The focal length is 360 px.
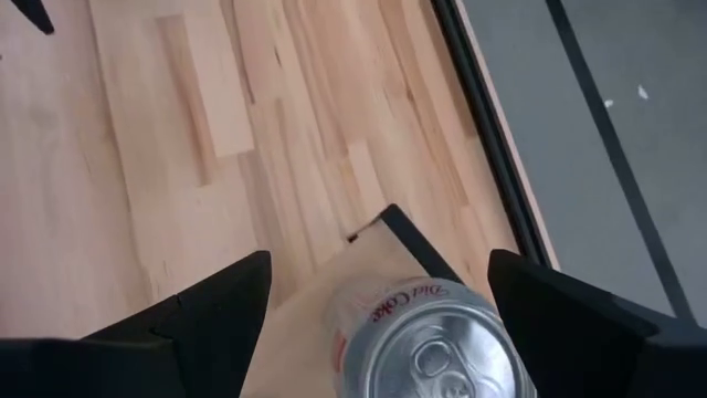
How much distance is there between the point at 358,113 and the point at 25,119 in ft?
1.12

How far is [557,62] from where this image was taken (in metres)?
1.49

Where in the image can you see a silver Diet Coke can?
(443, 343)

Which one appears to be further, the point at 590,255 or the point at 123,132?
the point at 590,255

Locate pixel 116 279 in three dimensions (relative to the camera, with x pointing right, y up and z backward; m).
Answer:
(-0.227, -0.075, -0.345)

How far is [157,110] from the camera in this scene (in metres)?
0.38

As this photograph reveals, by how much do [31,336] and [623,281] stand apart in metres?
1.69

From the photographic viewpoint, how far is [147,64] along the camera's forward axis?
0.39 meters

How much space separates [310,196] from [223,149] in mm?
105

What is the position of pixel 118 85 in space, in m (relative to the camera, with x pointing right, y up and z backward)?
(-0.246, 0.123, -0.377)

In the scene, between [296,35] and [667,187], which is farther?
[667,187]

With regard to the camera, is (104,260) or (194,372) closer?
(194,372)

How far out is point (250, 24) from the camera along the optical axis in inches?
16.08

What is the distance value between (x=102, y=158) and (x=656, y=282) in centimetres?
178.6

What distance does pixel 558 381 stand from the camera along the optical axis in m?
0.08

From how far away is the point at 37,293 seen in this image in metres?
0.33

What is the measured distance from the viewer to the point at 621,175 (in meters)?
1.43

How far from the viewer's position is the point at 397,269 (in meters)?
0.23
